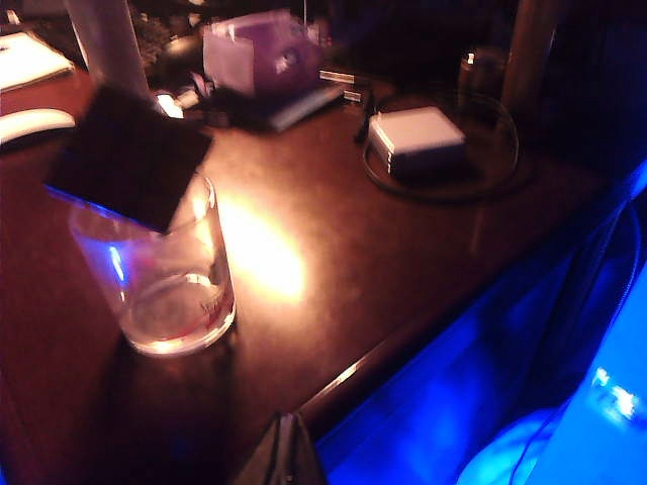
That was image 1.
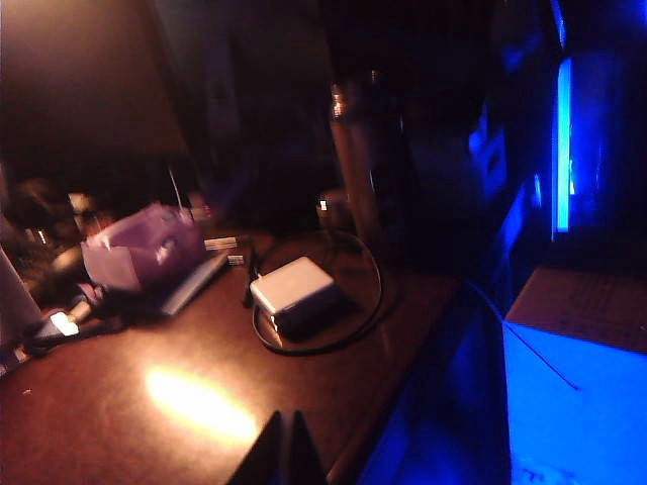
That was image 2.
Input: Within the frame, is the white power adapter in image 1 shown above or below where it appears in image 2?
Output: above
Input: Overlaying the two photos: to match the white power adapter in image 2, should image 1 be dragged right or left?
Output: left
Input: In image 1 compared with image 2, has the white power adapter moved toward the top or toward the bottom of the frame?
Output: toward the top
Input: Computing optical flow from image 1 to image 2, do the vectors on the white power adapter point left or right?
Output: left
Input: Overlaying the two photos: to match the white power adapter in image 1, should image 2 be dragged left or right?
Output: right
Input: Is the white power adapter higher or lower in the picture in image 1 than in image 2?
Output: higher
